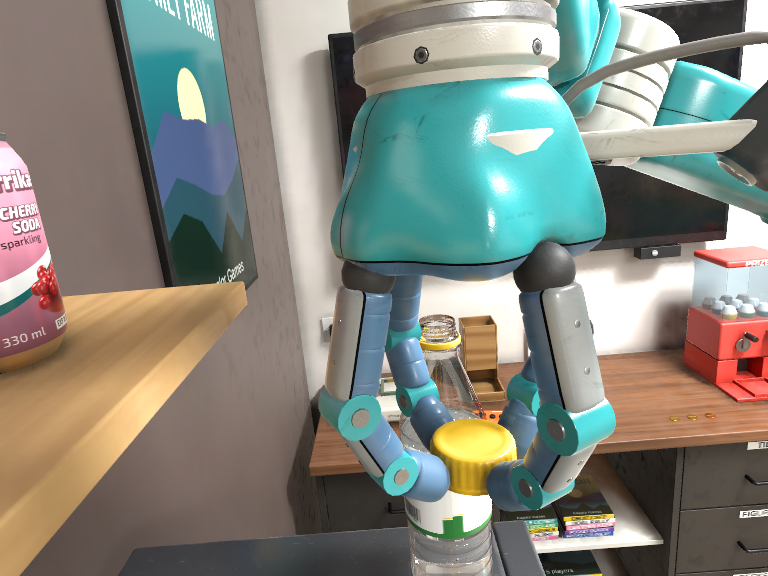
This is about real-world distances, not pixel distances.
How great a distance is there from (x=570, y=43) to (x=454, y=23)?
15.9 centimetres

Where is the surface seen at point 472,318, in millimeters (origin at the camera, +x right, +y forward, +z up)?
(272, 1592, -94)

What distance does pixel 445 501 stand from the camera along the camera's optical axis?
35.2 cm

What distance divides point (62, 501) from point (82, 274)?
0.419 metres

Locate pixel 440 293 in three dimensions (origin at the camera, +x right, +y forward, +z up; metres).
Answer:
(0.181, 1.659, -0.018)

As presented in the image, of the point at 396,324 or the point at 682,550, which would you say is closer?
the point at 396,324

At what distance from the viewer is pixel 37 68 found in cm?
48.7

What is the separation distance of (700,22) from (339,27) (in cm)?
97.3

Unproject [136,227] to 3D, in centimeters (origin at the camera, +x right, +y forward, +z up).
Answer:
(-31.2, 65.2, 7.6)

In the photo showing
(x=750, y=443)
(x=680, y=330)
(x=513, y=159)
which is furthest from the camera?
(x=680, y=330)

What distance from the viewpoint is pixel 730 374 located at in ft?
4.704

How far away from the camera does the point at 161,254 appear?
703 millimetres

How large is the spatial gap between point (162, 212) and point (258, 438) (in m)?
0.592

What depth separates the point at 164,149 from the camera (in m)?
0.721

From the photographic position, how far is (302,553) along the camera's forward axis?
0.444 meters

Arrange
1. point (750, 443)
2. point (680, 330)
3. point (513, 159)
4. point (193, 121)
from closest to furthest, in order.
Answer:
point (513, 159) → point (193, 121) → point (750, 443) → point (680, 330)

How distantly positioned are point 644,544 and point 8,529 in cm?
159.9

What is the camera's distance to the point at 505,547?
43.3cm

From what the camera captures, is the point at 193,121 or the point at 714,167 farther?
the point at 193,121

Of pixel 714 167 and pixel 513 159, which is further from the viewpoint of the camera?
pixel 714 167

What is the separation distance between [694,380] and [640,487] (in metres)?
0.346

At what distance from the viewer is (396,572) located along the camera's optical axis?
0.416 m

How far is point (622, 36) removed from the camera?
33.6 centimetres
